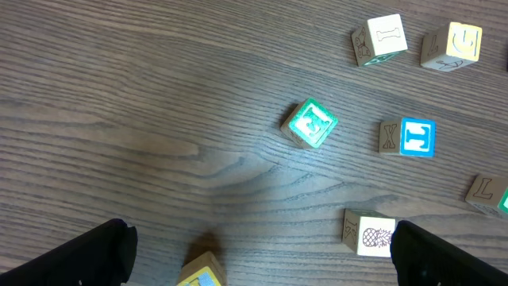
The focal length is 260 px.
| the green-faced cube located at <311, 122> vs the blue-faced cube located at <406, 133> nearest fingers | green-faced cube |
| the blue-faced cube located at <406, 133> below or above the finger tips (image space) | above |
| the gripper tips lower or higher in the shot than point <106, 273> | higher |
